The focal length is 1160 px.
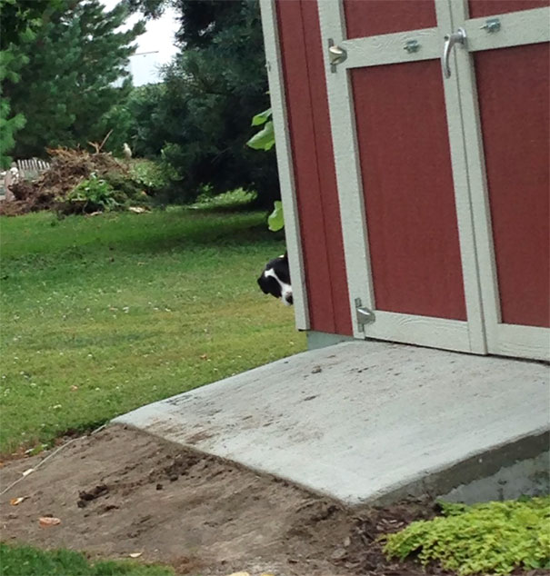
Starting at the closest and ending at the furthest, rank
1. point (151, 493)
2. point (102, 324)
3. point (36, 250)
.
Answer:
point (151, 493) < point (102, 324) < point (36, 250)

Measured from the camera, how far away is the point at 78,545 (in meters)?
4.23

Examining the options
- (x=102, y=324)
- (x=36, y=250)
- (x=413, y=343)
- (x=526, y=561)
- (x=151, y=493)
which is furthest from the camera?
(x=36, y=250)

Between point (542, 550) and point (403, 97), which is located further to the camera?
point (403, 97)

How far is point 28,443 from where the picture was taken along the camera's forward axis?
20.7 ft

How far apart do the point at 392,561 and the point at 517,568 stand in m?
0.40

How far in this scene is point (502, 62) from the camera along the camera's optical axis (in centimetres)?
480

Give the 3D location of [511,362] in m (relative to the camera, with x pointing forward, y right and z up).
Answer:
(4.88, 0.99, -0.31)

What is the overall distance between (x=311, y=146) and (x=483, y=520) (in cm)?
276

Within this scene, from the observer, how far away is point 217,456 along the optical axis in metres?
4.61

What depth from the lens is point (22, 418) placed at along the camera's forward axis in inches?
272

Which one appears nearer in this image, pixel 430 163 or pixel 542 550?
pixel 542 550

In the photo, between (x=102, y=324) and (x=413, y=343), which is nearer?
(x=413, y=343)

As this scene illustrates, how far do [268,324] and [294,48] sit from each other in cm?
413

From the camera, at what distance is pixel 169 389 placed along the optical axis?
7.34 m

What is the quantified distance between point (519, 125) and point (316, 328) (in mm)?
1827

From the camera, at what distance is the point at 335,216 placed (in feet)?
19.3

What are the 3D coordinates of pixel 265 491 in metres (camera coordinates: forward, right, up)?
(4.20, -0.04, -0.74)

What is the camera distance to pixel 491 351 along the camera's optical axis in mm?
5012

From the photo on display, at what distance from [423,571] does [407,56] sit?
8.43ft

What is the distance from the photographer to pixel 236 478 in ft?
14.4

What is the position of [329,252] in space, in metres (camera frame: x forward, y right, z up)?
(5.98, 0.28, 0.18)

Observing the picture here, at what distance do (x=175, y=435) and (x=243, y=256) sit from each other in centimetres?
1012
